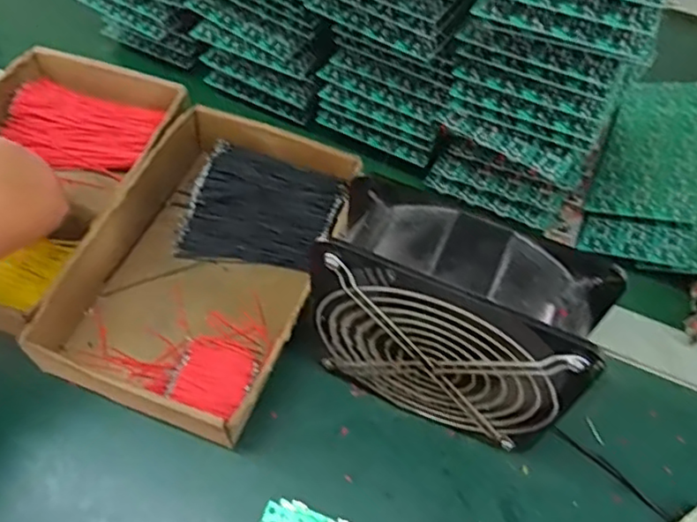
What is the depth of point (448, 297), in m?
0.332
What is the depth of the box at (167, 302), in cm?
44.7
